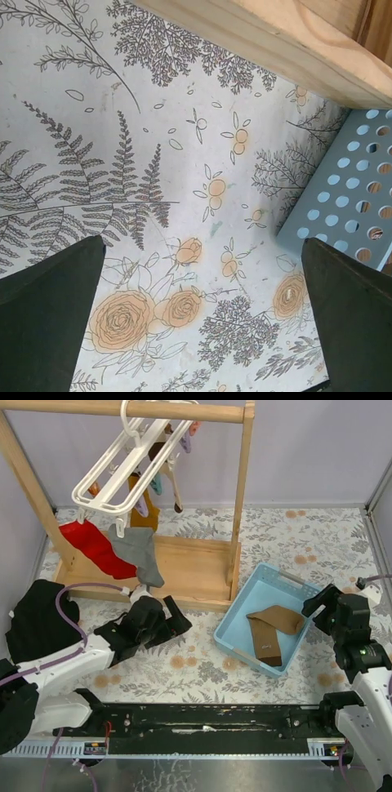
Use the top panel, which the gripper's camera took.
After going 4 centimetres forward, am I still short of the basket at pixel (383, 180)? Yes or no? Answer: Yes
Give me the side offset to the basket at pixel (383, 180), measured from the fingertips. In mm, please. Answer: Right 113 millimetres
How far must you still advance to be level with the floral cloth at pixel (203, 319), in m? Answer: About 0.012 metres
